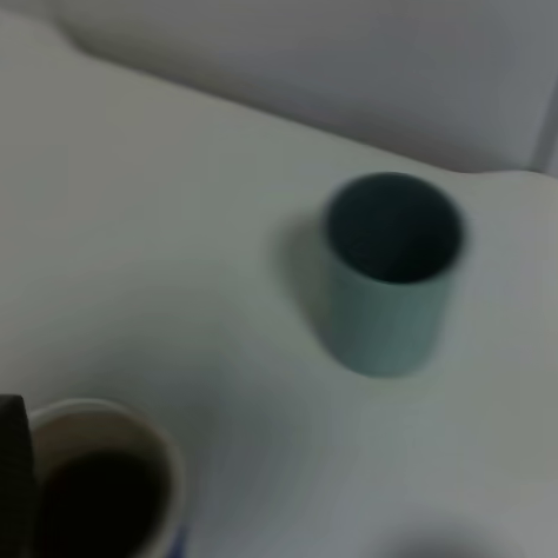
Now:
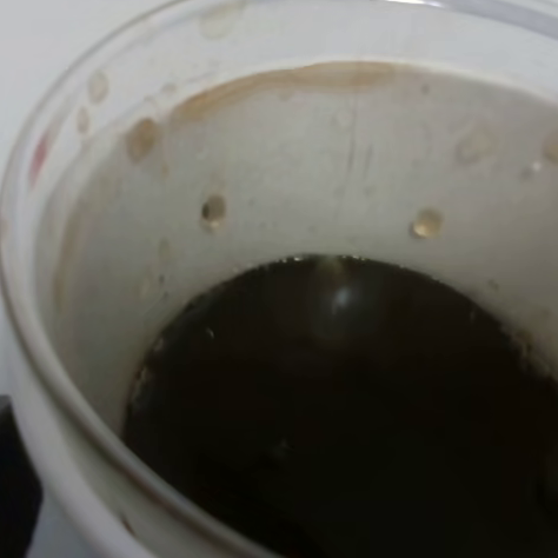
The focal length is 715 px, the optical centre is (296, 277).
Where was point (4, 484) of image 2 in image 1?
on the gripper
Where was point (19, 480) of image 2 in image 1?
on the gripper
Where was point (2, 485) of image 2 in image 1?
on the gripper
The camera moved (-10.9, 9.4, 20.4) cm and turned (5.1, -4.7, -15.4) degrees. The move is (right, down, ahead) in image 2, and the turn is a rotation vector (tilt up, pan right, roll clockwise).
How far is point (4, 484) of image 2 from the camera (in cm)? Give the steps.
In image 1: it moves with the camera, so can't triangulate
Depth by eye ~ 9.7 cm
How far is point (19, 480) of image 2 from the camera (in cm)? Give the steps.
In image 1: it moves with the camera, so can't triangulate
Depth by eye ~ 10.1 cm
